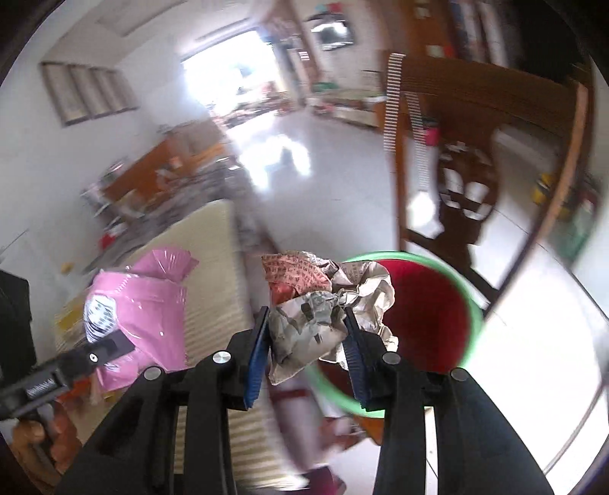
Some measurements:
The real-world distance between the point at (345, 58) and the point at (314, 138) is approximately 1.3 m.
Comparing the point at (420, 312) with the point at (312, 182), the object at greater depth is the point at (312, 182).
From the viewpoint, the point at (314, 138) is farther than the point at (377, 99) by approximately 0.7 m.
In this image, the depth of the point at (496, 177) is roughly 0.3 m.
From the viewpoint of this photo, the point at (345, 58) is 2.3 m away.
